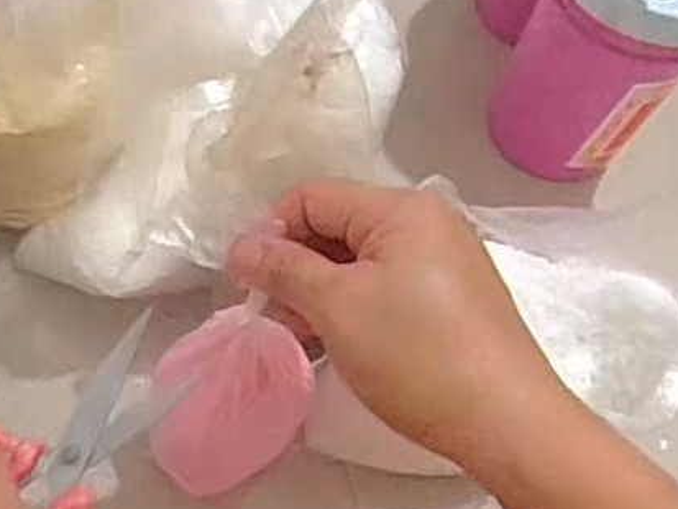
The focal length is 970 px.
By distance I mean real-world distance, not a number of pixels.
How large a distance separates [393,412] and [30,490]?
142 mm

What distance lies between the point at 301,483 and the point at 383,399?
0.599 feet

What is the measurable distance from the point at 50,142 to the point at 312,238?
0.565 ft

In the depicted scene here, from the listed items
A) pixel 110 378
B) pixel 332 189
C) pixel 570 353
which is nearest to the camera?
pixel 332 189

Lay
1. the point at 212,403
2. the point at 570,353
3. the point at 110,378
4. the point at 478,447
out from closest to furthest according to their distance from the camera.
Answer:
the point at 478,447, the point at 110,378, the point at 212,403, the point at 570,353

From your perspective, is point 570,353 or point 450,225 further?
point 570,353

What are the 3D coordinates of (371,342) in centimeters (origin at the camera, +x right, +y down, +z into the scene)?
(1.0, 2.6, 29.5)

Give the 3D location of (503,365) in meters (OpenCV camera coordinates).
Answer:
(0.047, 0.032, 0.290)

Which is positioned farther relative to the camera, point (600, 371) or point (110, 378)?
point (600, 371)

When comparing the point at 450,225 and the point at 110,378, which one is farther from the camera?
the point at 110,378

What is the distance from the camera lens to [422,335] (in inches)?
11.52

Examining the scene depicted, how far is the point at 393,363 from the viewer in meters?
0.293

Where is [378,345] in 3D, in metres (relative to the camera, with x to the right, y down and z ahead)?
(0.012, 0.027, 0.295)

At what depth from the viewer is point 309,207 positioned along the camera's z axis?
33.4 cm

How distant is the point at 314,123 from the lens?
45.0cm

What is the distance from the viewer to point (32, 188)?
18.07 inches

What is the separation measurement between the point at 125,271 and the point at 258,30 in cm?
13.3

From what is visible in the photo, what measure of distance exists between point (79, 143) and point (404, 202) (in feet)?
0.671

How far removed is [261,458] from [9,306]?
151 mm

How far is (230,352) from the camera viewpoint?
1.267 ft

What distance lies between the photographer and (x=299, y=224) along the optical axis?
0.336 meters

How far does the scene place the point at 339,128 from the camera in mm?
457

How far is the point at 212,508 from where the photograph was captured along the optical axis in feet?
1.489
